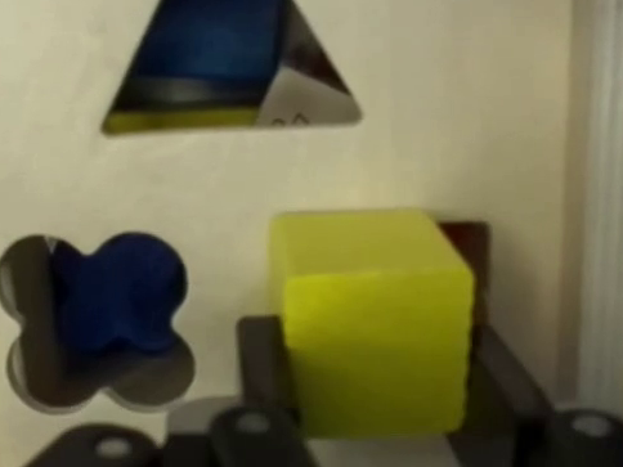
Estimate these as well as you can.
distance between the shape sorting box @ x=455, y=3 and the spot at x=377, y=211:
1.5 inches
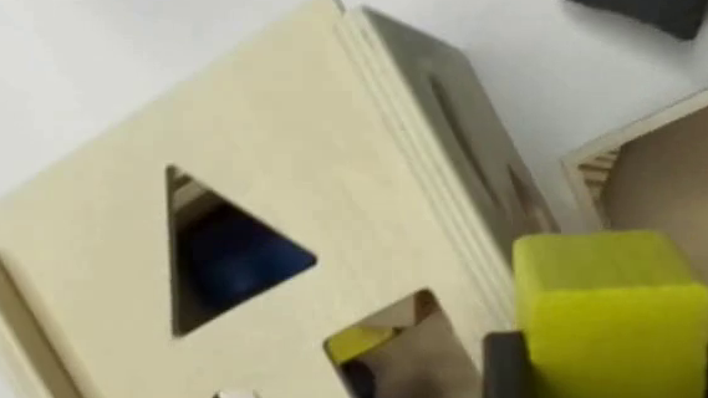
distance between the yellow block @ x=619, y=357 and the shape sorting box @ x=295, y=116:
4.7 inches
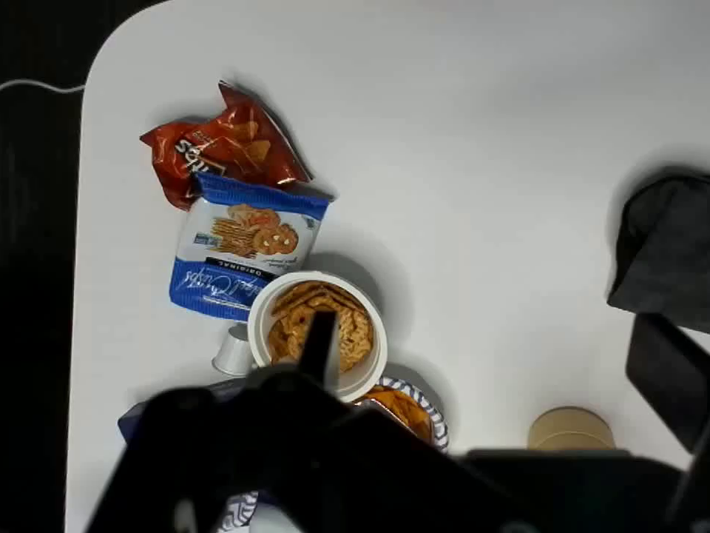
distance between the spot at x=630, y=128 and the spot at x=350, y=152:
10.8 inches
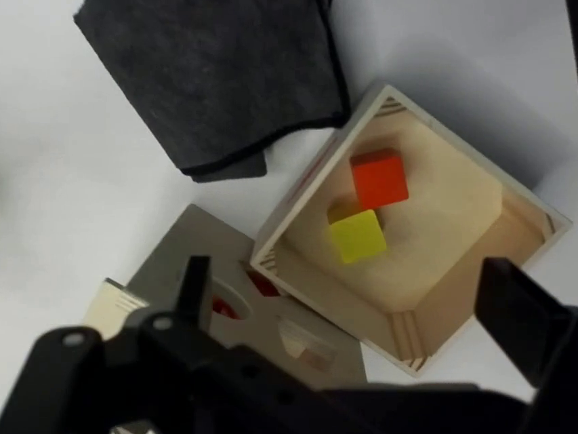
distance between the wooden tray @ x=448, y=209 and the spot at x=183, y=116:
7.3 inches
